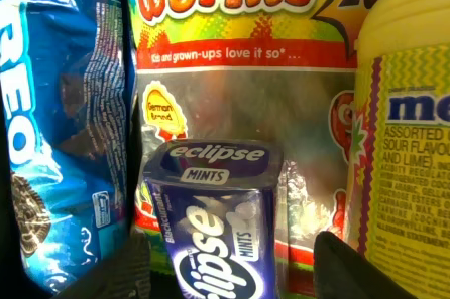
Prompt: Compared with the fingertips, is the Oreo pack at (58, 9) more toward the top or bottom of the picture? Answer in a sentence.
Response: The Oreo pack at (58, 9) is closer to the top edge than the fingertips.

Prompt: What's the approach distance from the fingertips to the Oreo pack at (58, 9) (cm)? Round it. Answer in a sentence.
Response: The axial distance from the jaws to the Oreo pack at (58, 9) is 5 cm.

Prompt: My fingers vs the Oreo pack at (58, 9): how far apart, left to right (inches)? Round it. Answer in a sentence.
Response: The lateral offset of the Oreo pack at (58, 9) from the gripper fingertips is 2 in left.

